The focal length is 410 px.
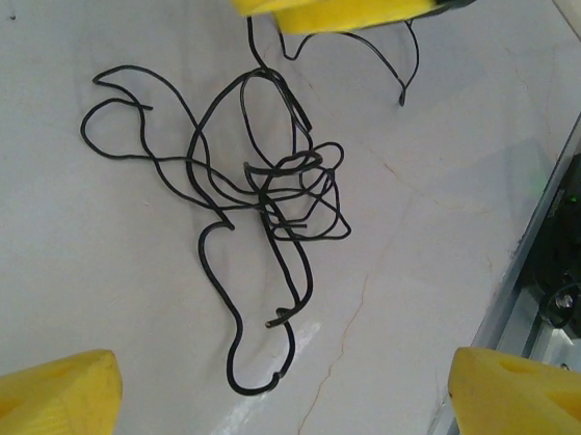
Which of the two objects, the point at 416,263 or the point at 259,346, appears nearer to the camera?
the point at 259,346

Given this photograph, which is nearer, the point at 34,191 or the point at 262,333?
the point at 34,191

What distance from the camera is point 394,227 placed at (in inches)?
10.18

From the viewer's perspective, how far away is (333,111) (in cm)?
26.1

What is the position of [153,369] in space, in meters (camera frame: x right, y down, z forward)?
(-0.056, 0.062, 0.165)

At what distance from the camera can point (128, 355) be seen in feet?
0.530

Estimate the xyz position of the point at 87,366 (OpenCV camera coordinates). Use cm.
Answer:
(-4.1, 3.0, 8.1)

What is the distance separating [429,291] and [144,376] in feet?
0.576

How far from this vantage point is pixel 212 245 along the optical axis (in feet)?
0.636

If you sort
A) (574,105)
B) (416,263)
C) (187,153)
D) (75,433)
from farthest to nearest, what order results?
(574,105) > (416,263) > (187,153) > (75,433)

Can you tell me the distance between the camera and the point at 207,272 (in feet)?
0.614

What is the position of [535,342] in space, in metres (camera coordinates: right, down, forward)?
(0.178, 0.091, 0.299)

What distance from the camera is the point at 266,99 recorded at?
23.6 centimetres

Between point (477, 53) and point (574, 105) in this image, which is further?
point (574, 105)

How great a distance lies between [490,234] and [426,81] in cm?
12.8

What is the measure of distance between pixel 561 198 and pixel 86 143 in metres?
0.380

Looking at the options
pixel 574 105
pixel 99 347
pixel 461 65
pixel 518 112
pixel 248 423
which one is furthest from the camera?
pixel 574 105

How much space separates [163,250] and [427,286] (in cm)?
16.5

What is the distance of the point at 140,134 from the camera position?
0.191 meters

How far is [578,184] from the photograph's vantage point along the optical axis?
38.7 cm

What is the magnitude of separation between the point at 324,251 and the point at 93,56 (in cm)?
15.2

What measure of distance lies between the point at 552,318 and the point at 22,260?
33.9 centimetres

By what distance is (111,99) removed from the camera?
18.5 centimetres
